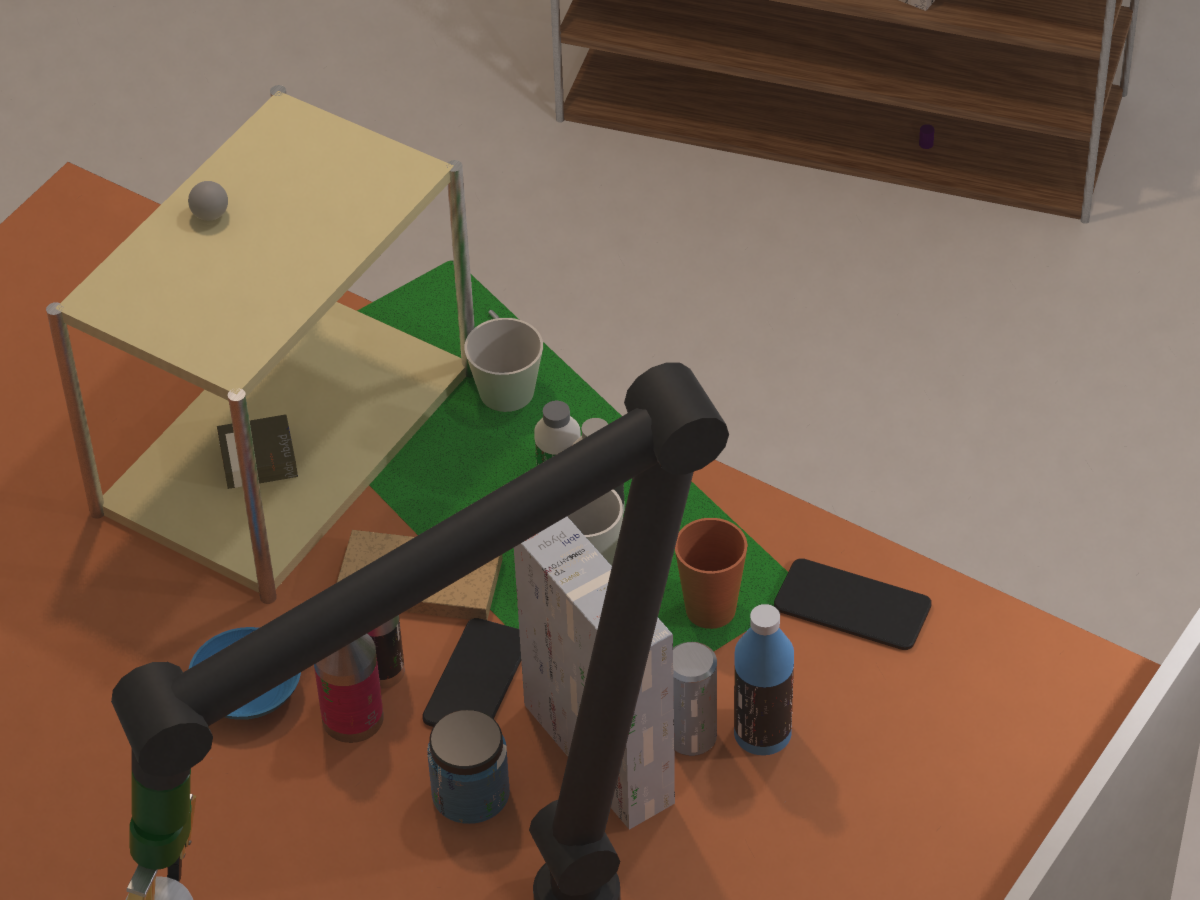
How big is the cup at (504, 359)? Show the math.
Physical span ≈ 10.8 cm
Edge pixels: (504, 318), (504, 411)
Apparent span = 411 - 318 = 93 px
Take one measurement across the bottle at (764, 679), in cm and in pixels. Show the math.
Physical span ≈ 6.0 cm
Edge pixels: (734, 679), (792, 679)
Apparent span = 792 - 734 = 58 px
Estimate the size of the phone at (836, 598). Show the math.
Physical span ≈ 16.1 cm
Edge pixels: (783, 582), (922, 625)
Apparent span = sqrt((922 - 783)^2 + (625 - 582)^2) = 145 px
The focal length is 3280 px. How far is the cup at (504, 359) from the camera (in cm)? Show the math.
Depth = focal length * physical span / apparent span = 3280 * 10.8 / 93 = 380.9 cm
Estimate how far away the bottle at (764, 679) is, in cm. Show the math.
Depth = focal length * physical span / apparent span = 3280 * 6.0 / 58 = 339.3 cm
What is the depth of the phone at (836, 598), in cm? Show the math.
Depth = focal length * physical span / apparent span = 3280 * 16.1 / 145 = 364.2 cm
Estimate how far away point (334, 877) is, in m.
3.358
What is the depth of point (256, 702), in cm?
350.6
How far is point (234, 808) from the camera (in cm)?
341.9
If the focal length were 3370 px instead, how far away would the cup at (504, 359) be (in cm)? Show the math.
Depth = focal length * physical span / apparent span = 3370 * 10.8 / 93 = 391.4 cm
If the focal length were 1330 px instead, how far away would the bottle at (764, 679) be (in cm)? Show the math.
Depth = focal length * physical span / apparent span = 1330 * 6.0 / 58 = 137.6 cm
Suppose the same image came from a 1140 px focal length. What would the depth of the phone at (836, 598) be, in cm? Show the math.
Depth = focal length * physical span / apparent span = 1140 * 16.1 / 145 = 126.6 cm
